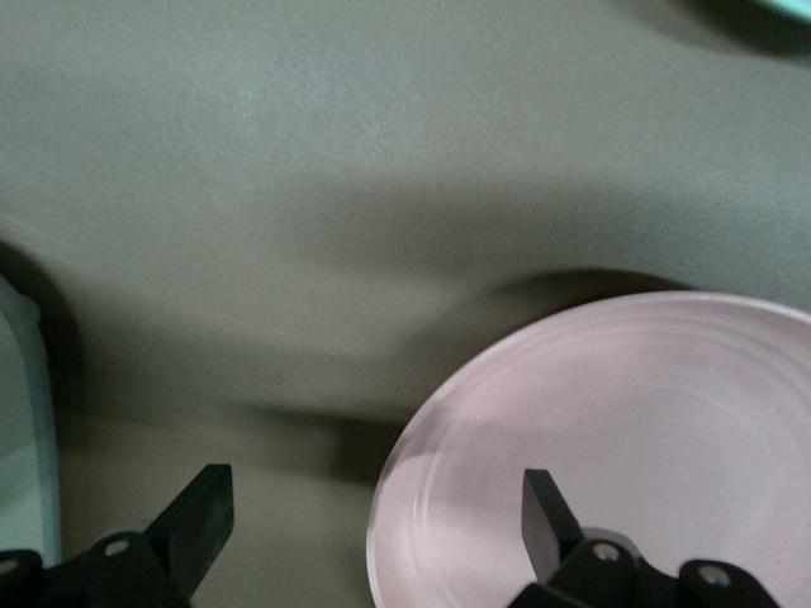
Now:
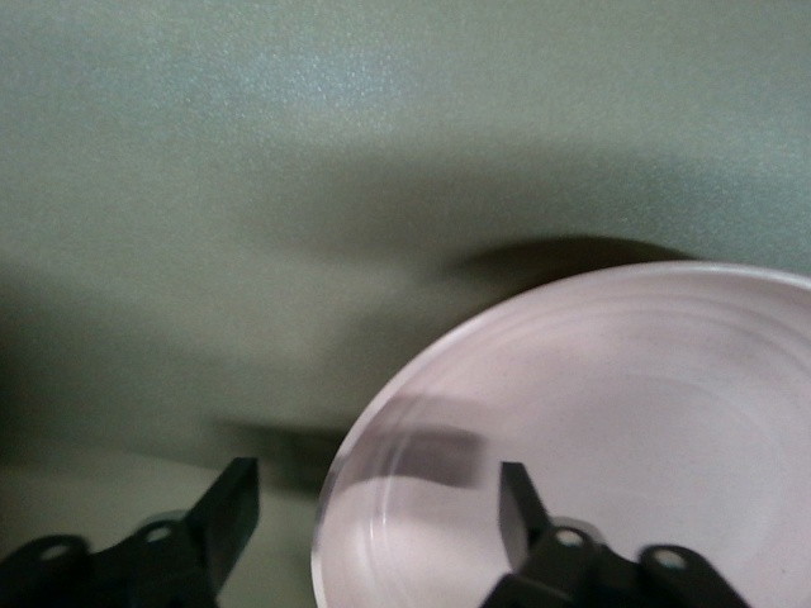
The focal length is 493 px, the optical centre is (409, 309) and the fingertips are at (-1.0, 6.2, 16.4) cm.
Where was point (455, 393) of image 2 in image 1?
[488, 401]
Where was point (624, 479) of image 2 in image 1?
[633, 477]
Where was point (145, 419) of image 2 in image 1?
[210, 408]
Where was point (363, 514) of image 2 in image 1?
[407, 512]
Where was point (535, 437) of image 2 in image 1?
[557, 440]
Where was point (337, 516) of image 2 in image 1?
[388, 510]
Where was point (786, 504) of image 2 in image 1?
[777, 501]
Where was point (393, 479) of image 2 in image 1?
[434, 478]
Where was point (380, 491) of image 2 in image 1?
[423, 489]
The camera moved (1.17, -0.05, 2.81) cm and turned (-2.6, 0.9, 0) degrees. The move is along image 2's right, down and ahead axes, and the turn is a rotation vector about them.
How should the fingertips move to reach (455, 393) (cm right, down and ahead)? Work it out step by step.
In image 1: (488, 401)
Lens distortion: small
With the camera's turn undone = (488, 401) rotated by (2.6, -0.9, 0) degrees = (480, 378)
Disparity in x = 480 - 455 = 25 px
Pixels from centre = 480 - 409 = 71 px
Depth = (focal length * move right - pixels from centre * move ahead) / disparity = (493 * 1.17 - 71 * 2.81) / 25 = (576.81 - 199.51) / 25 = 377.3 / 25 = 15.1 cm
Right of the camera = (x - centre x) * depth / focal length = (455 - 409) * 15.1 / 493 = 1.4 cm
Down from the camera = (y - centre y) * depth / focal length = (393 - 309) * 15.1 / 493 = 2.6 cm
Offset = (right, down, depth) - fingertips = (1.4, 2.6, 15.1) - (-1.0, 6.2, 16.4) = (2.4, -3.6, -1.3) cm
Between the fingers? no
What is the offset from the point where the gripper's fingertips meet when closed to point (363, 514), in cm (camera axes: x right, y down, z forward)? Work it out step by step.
In image 1: (407, 512)
Lens distortion: small
With the camera's turn undone = (407, 512) rotated by (2.6, -0.9, 0) degrees = (399, 486)
Disparity in x = 399 - 363 = 36 px
Pixels from centre = 399 - 409 = -10 px
Depth = (focal length * move right - pixels from centre * move ahead) / disparity = (493 * 1.17 - (-10) * 2.81) / 36 = (576.81 - (-28.1)) / 36 = 604.91 / 36 = 16.8 cm
Right of the camera = (x - centre x) * depth / focal length = (363 - 409) * 16.8 / 493 = -1.6 cm
Down from the camera = (y - centre y) * depth / focal length = (514 - 309) * 16.8 / 493 = 7.0 cm
Offset = (right, down, depth) - fingertips = (-1.6, 7.0, 16.8) - (-1.0, 6.2, 16.4) = (-0.6, 0.8, 0.4) cm
Between the fingers? yes
